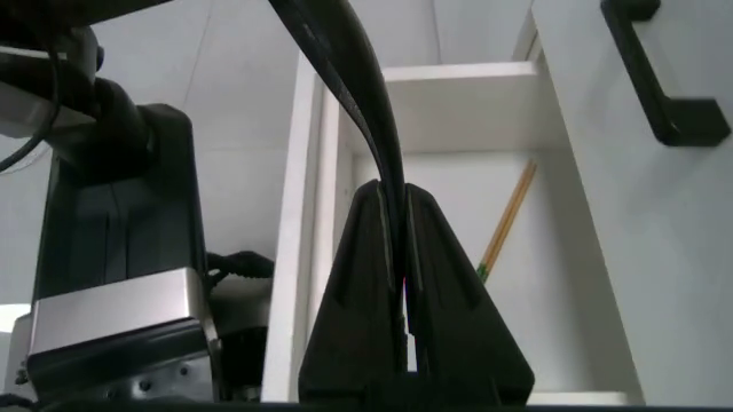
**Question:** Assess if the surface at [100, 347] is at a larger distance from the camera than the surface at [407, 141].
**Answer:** No.

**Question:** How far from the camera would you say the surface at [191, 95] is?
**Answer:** Around 1081 mm.

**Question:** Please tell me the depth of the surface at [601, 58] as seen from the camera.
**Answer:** Around 246 mm.

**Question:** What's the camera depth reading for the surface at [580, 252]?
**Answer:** Around 422 mm.

